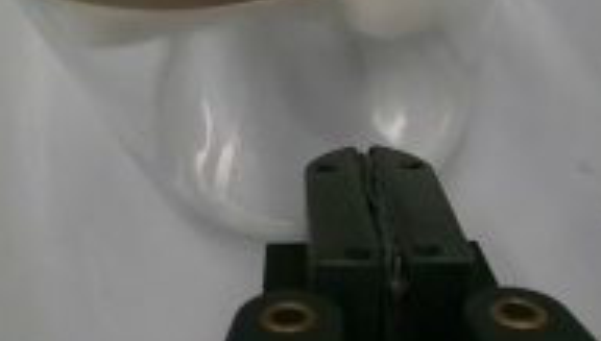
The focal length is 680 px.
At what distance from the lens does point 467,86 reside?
154 millimetres

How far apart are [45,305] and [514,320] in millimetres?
107

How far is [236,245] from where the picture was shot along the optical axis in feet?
0.444

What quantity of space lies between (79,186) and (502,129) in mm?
95

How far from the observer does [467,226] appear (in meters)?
0.139

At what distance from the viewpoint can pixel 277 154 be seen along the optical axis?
14.6 centimetres

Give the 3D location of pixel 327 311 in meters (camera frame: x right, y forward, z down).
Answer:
(0.003, 0.072, 0.015)

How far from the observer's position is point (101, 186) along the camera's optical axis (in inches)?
6.08

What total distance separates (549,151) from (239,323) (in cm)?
9.7

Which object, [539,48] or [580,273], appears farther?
[539,48]

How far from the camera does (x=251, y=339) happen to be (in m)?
0.067

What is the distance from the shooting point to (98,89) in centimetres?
16.3

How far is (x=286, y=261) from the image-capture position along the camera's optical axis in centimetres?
9.0

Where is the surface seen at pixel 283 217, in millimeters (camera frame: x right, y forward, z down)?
(-3, 136, 9)

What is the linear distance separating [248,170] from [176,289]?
0.029 m

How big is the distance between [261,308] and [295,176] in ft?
0.232

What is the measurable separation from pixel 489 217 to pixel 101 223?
0.273ft

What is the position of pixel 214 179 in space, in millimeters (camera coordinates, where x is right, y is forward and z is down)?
(-18, 145, 2)

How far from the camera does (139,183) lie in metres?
0.154
